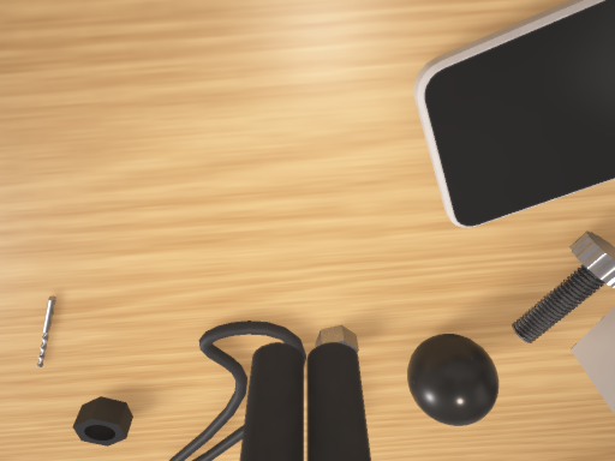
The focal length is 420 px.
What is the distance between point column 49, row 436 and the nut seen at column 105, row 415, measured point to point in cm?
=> 6.2
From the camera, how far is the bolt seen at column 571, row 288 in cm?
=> 18.1
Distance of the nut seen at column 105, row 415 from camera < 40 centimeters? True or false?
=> true
